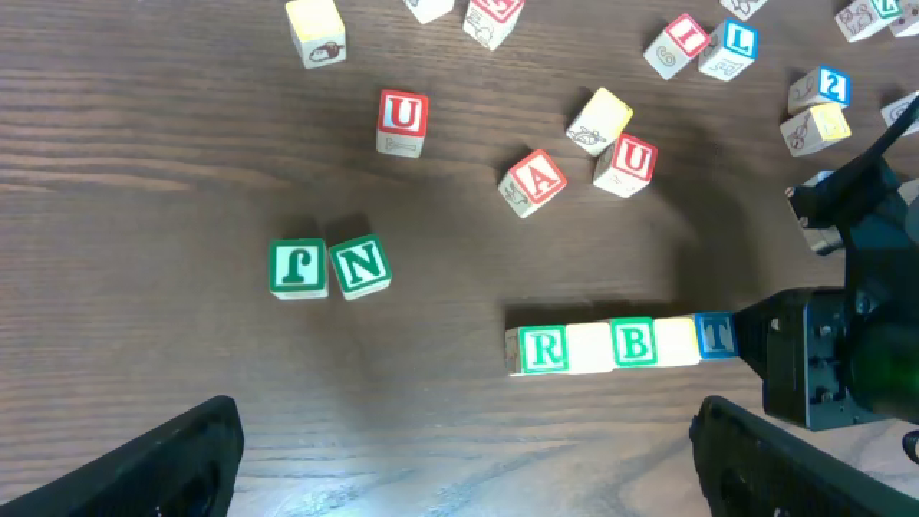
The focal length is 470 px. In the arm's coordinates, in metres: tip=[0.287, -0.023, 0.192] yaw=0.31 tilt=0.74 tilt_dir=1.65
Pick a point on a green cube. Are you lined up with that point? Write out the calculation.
Green cube: pixel (297, 270)
Spot straight below the gripper: (393, 396)
Gap right in the picture ~ -0.058 m
Gap up in the picture ~ 0.068 m
Picture right, in the arm's axes = (cos(yaw), sin(yaw)) = (cos(0.31), sin(0.31)) = (0.952, 0.305)
Picture up, in the arm's axes = (-sin(yaw), cos(yaw)) = (-0.305, 0.952)
Move = gap right * picture right + gap up * picture up = -0.058 * (0.952, 0.305) + 0.068 * (-0.305, 0.952) = (-0.076, 0.047) m
Target = tip + move = (0.287, -0.023) + (-0.076, 0.047) = (0.211, 0.024) m
Length of the move = sqrt((-0.076)**2 + 0.047**2) = 0.089 m
Lined up (within 0.02 m)? 0.089 >= 0.02, so no
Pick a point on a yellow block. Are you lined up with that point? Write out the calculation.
Yellow block: pixel (827, 115)
Spot straight below the gripper: (393, 396)
Gap right in the picture ~ 0.325 m
Gap up in the picture ~ 0.214 m
Picture right, in the arm's axes = (cos(yaw), sin(yaw)) = (cos(0.31), sin(0.31)) = (0.952, 0.305)
Picture up, in the arm's axes = (-sin(yaw), cos(yaw)) = (-0.305, 0.952)
Move = gap right * picture right + gap up * picture up = 0.325 * (0.952, 0.305) + 0.214 * (-0.305, 0.952) = (0.244, 0.303) m
Target = tip + move = (0.287, -0.023) + (0.244, 0.303) = (0.531, 0.280) m
Length of the move = sqrt(0.244**2 + 0.303**2) = 0.389 m
Lined up (within 0.02 m)? 0.389 >= 0.02, so no
